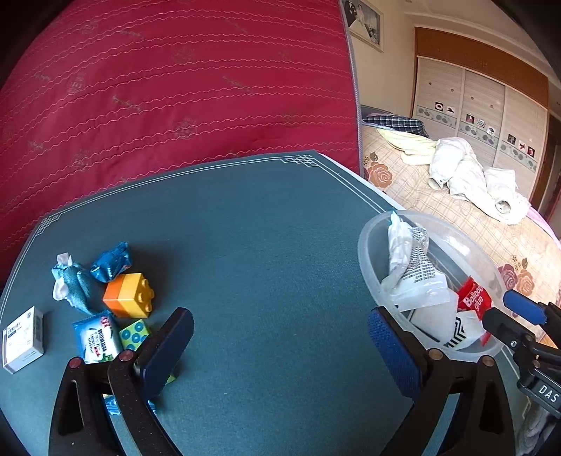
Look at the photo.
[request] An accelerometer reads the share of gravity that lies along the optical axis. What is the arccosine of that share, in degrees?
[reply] 53
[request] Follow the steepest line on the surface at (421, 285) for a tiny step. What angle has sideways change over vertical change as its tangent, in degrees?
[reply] 39
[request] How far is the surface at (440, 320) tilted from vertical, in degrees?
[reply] 81
